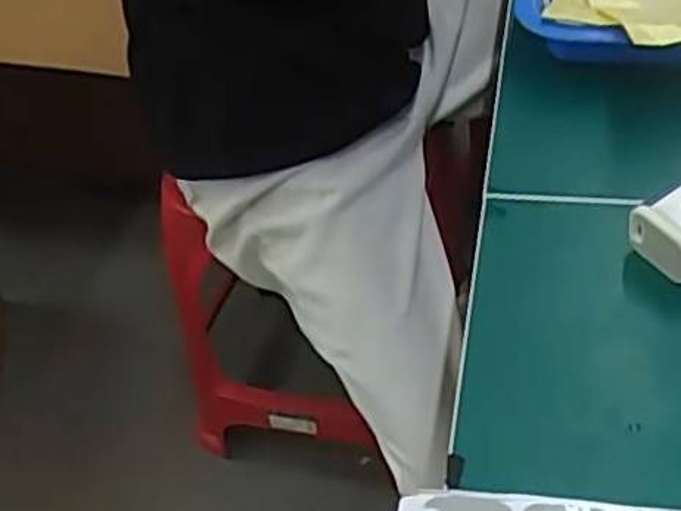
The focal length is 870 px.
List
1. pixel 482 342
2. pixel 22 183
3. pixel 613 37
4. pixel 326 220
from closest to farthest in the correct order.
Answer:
pixel 482 342 → pixel 613 37 → pixel 326 220 → pixel 22 183

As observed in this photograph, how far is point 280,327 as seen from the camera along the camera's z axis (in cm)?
143.4

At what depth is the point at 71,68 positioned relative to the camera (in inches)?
49.34

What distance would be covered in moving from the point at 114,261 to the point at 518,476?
1.271 meters

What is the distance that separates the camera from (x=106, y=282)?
153.2cm

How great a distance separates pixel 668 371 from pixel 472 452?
0.314 feet

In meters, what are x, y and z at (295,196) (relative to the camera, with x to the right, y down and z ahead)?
(-0.037, -0.052, 0.811)

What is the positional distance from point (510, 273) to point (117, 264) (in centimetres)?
118.8

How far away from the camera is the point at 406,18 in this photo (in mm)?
868

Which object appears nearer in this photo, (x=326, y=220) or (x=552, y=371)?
(x=552, y=371)

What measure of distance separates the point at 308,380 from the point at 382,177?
0.703m

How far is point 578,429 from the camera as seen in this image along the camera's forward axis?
1.118 ft

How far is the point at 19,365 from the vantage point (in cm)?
155.9

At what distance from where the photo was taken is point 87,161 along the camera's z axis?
1.412 metres

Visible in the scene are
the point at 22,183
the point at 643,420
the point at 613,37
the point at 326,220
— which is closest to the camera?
the point at 643,420

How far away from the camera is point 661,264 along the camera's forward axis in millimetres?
389

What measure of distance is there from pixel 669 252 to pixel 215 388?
828 millimetres

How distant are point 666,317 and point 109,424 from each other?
1326 millimetres

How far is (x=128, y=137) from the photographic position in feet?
4.348

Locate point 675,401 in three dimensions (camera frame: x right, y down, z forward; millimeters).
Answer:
(141, 62, 349)

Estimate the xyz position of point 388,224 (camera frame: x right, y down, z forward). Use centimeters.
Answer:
(4.8, -2.8, 83.0)

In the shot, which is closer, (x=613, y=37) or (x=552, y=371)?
(x=552, y=371)

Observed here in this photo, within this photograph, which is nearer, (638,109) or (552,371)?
(552,371)
